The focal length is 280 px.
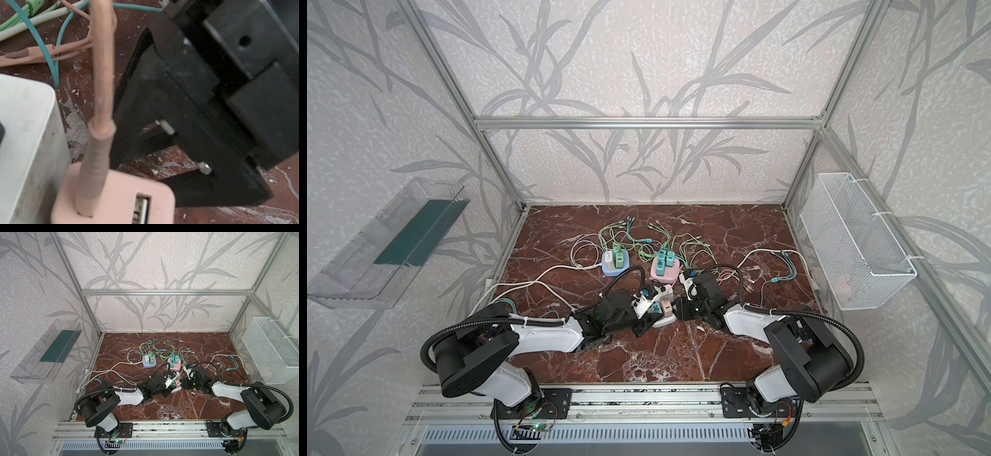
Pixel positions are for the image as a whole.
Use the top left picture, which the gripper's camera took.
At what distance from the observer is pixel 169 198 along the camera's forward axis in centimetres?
9.1

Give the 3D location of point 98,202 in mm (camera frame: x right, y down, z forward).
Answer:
(-16, 26, 81)

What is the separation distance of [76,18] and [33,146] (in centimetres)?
20.6

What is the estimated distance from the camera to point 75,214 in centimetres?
8.1

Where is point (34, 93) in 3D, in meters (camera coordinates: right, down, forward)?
(-0.042, -0.006, 0.097)

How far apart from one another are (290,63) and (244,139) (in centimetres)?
2.8

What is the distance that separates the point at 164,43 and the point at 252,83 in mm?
28

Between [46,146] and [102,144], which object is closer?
[102,144]

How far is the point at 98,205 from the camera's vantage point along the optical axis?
0.082 meters

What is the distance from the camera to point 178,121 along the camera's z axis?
9.9 centimetres

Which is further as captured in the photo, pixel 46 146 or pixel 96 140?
pixel 46 146

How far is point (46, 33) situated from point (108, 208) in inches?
8.19

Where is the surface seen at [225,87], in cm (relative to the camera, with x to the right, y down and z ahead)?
(2.2, -0.7, 9.3)

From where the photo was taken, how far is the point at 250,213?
19.3cm

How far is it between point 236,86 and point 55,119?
6.2cm

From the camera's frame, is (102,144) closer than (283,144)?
Yes

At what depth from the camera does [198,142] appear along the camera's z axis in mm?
102

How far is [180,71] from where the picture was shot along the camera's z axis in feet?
0.295

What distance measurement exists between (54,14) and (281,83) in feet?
0.716

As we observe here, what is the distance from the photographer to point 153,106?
9.7cm

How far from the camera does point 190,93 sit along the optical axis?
3.66 inches
